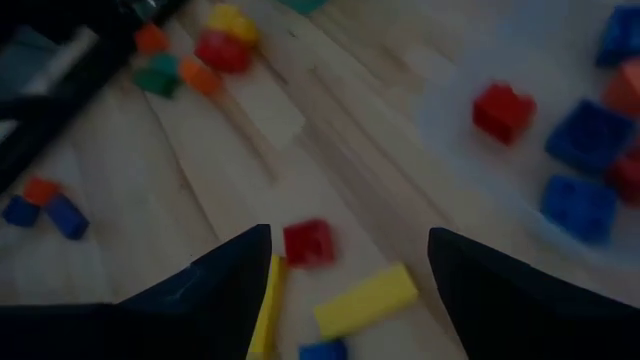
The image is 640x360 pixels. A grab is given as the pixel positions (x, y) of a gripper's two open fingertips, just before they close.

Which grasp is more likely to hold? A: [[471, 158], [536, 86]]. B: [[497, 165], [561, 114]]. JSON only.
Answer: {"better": "A", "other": "blocked"}

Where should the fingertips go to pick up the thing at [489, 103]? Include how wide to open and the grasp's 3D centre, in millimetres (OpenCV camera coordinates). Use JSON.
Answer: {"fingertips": [[478, 156], [524, 89]], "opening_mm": 57, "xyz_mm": [124, -41, 224]}

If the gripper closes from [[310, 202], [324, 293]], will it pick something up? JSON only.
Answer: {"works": true}

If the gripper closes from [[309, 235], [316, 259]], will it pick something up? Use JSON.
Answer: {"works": false, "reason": "too_narrow"}

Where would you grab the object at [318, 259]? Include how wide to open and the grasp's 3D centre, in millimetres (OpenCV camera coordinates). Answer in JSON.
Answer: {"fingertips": [[306, 219], [320, 276]], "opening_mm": 47, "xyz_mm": [-8, 52, 256]}

